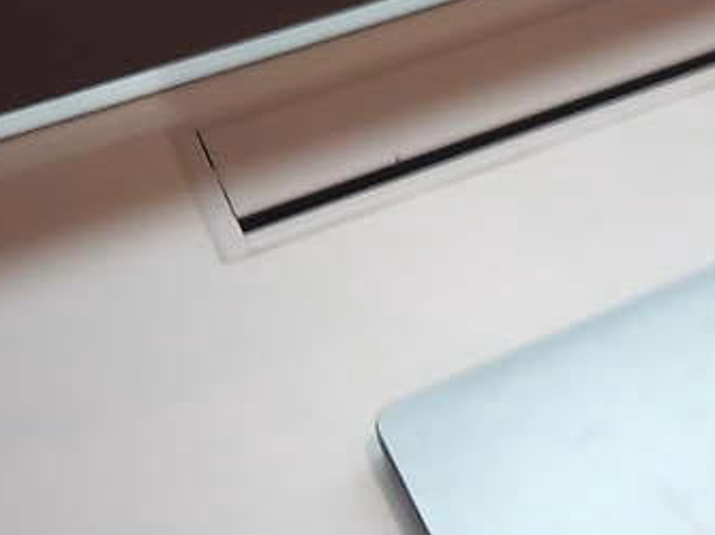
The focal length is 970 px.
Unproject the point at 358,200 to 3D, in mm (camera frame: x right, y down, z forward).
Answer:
(1, -33, 480)

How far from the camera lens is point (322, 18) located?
1.870 ft

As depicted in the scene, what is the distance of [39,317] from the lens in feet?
1.503

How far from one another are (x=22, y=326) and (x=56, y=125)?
0.155 metres

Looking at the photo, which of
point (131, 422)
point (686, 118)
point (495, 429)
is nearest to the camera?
point (495, 429)

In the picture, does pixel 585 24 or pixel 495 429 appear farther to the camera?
pixel 585 24

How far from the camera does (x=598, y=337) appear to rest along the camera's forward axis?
0.367 metres

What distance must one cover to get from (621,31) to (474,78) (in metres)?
0.094

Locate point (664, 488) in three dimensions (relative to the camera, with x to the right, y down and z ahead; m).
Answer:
(0.102, 0.074, 0.317)

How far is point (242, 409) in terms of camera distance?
400mm

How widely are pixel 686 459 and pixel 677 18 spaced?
0.319 meters

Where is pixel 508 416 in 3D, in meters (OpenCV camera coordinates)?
(0.055, 0.054, 0.349)

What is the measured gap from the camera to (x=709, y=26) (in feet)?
1.765

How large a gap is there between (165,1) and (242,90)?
6.5 centimetres

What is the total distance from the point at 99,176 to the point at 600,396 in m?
0.300

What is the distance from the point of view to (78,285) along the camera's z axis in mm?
469

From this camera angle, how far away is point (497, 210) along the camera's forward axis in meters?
0.459

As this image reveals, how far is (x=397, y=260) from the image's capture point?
0.446 metres

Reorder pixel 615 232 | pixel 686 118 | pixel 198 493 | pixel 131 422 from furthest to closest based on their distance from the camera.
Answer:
pixel 686 118, pixel 615 232, pixel 131 422, pixel 198 493

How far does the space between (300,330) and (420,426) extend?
9.2 centimetres

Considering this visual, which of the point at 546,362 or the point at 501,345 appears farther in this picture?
the point at 501,345

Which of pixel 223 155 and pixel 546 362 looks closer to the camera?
pixel 546 362

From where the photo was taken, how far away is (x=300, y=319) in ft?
1.410
